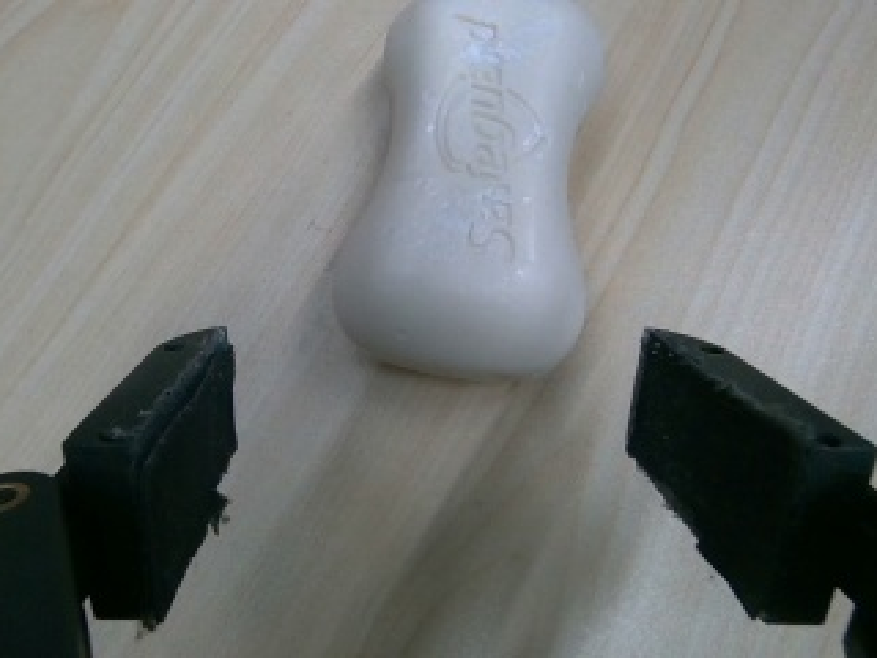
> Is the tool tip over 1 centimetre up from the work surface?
Yes.
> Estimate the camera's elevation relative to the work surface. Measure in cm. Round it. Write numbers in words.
Fourteen centimetres.
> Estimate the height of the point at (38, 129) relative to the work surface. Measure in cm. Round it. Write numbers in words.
Zero centimetres.
